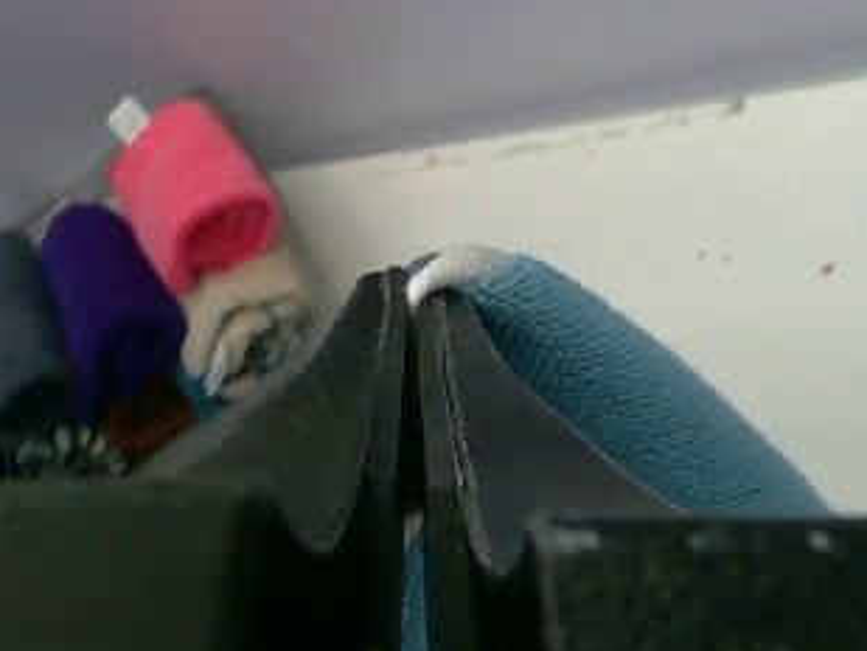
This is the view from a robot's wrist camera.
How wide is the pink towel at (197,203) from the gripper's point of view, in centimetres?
9.7 centimetres
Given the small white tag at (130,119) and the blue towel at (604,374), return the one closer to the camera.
The blue towel
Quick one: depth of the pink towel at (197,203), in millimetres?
721 millimetres
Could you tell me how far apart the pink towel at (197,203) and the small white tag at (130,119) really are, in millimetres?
143 millimetres
